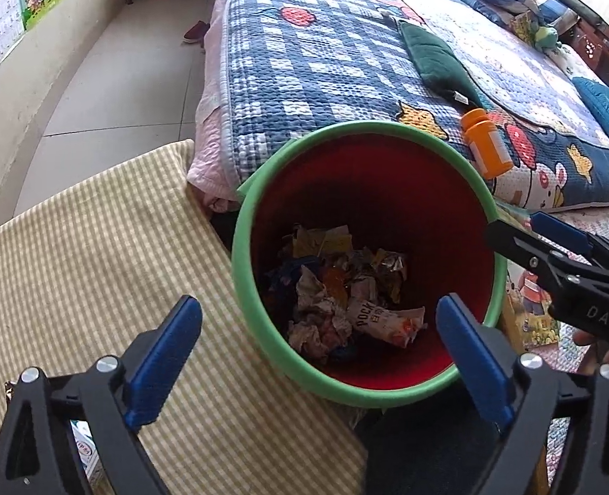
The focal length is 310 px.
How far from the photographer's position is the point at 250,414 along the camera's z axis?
0.827 feet

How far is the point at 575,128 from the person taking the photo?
27.54 inches

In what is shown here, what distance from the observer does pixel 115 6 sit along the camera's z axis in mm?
1173

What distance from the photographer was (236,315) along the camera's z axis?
0.952 ft

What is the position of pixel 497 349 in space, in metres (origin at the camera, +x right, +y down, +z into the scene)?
(0.056, 0.032, 0.077)

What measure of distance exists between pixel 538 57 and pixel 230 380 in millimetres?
1808

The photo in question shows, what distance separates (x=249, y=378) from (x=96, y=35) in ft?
5.809

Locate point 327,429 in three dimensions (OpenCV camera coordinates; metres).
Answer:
(0.019, 0.171, 0.257)

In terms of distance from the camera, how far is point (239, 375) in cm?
26.6

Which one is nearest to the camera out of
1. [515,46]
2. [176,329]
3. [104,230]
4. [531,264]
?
[176,329]

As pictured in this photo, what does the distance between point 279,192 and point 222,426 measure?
224 millimetres

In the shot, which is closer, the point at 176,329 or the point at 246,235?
the point at 176,329

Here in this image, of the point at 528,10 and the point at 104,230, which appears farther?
the point at 528,10

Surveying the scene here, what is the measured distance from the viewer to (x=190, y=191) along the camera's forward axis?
34.0 cm

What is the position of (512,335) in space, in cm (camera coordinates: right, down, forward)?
(20.3, 9.4, 25.1)

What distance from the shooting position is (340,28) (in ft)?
1.757

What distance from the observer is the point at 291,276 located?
0.343 meters

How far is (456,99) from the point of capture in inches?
19.02

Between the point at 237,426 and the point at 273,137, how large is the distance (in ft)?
0.978

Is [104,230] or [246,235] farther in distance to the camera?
[104,230]

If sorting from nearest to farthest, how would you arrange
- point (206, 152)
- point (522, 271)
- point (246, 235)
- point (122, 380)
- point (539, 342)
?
point (122, 380) < point (246, 235) < point (206, 152) < point (539, 342) < point (522, 271)

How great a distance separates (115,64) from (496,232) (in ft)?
5.040

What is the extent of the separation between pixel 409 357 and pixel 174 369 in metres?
0.255
